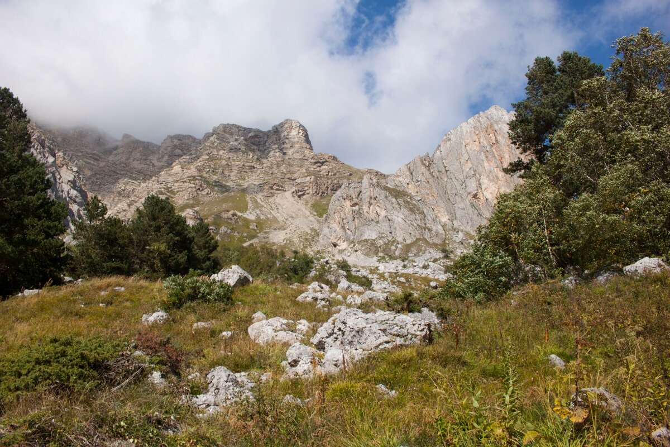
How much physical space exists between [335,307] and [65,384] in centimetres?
899

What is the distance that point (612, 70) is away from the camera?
2023cm

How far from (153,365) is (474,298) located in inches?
440

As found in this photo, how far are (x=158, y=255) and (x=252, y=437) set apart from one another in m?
27.2

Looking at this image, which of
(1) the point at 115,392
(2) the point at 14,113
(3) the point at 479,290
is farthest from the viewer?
(2) the point at 14,113

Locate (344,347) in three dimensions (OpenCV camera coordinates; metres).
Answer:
(0.22, 2.83, 7.11)

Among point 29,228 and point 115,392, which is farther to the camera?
point 29,228

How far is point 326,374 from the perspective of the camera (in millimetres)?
5996

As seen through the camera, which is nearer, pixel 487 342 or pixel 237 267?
pixel 487 342

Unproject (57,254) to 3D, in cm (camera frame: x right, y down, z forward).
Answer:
(-1652, 184, 1847)

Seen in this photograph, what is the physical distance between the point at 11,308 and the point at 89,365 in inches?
343

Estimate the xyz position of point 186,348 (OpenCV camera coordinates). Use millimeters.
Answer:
(-3774, 3179, 7875)

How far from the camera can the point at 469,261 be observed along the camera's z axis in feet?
47.8

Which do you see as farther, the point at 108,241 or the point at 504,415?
the point at 108,241

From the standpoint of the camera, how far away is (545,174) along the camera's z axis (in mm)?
20625

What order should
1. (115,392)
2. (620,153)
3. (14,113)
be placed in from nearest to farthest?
(115,392) < (620,153) < (14,113)

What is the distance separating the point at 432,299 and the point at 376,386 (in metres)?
7.44

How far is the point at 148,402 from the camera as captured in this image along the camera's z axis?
4520 millimetres

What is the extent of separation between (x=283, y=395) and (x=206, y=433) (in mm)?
1595

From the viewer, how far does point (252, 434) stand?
3.81m

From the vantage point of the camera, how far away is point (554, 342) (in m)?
6.68

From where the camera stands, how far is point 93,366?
5348 mm

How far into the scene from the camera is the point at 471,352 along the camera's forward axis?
252 inches
